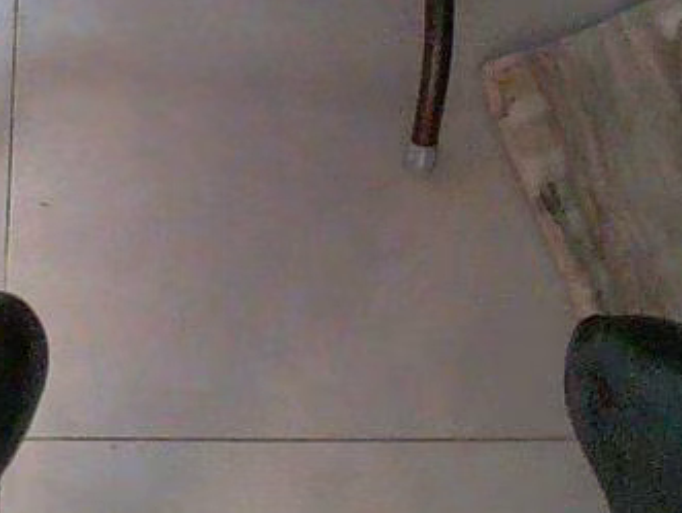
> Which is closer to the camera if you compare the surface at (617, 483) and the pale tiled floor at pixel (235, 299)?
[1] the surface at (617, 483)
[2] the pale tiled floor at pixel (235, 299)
1
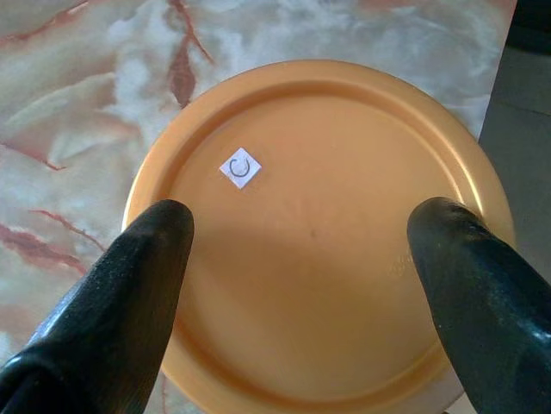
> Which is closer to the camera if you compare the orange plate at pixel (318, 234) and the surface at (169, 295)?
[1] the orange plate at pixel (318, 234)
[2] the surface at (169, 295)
2
